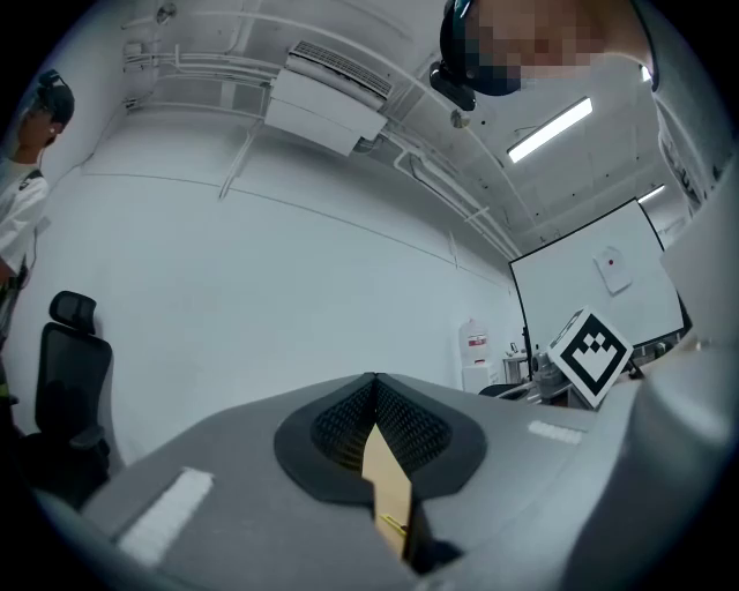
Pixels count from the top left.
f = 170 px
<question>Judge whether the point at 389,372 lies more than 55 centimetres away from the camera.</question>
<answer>yes</answer>
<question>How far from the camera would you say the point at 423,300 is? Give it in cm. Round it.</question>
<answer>I'd say 149 centimetres.</answer>
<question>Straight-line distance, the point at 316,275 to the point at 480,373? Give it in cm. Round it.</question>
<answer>It comes to 159 centimetres.</answer>
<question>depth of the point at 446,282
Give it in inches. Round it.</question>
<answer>It's 70 inches away.</answer>
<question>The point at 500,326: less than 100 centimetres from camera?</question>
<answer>no</answer>
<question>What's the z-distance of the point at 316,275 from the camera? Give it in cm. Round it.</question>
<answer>104 centimetres.</answer>
